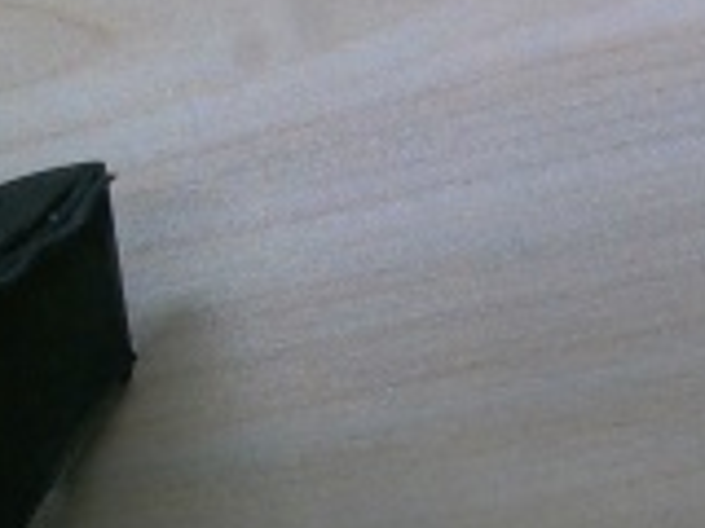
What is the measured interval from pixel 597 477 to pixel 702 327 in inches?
0.75

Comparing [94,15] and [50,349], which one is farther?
[94,15]

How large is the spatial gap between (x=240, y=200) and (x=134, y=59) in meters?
0.024

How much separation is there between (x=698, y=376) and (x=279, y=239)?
0.047 m

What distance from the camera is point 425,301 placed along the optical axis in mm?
102

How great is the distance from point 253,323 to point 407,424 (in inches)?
0.77

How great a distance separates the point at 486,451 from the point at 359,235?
27 millimetres

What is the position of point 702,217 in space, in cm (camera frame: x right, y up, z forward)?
(3.8, 0.5, 10.1)

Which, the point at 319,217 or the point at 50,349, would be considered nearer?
the point at 50,349

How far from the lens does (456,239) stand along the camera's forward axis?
0.343 ft

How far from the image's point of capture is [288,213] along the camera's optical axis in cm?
10.8

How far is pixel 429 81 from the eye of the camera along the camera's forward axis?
0.366 ft

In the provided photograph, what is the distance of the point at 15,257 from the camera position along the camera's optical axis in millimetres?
77

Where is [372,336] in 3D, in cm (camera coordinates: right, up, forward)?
(0.2, -0.7, 10.2)

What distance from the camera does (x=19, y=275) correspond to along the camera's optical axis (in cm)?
7.6

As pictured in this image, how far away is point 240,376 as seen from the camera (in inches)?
4.04

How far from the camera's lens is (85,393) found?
3.40 inches

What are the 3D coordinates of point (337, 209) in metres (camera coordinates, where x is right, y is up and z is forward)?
(-0.001, 0.006, 0.108)

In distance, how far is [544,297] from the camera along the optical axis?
10.1 cm

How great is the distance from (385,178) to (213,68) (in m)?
0.026
